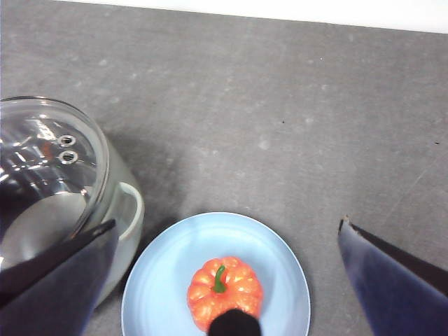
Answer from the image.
Say how the jaws should travel, in their own frame, to arrive at the plate seen at column 162, row 279. [mm] Answer in a sentence. -> For the jaws to reach the plate seen at column 162, row 279, they need to travel 78mm left, 184mm down and 182mm forward.
